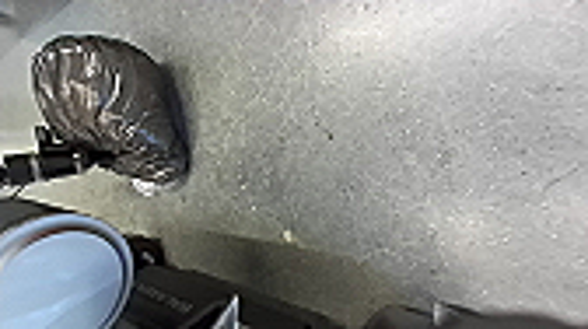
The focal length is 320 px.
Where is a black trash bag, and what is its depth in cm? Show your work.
Location: (99, 85)
Opposite edges: (83, 36), (130, 176)
Size in pixels = sqrt((130 - 83)^2 + (176 - 36)^2) = 148 px
Actual size: about 24.6 cm
Depth = focal length * actual size / size in pixels = 320 * 24.6 / 148 = 53.2 cm
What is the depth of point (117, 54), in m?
0.519
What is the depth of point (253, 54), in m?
0.499
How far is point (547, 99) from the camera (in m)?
0.299
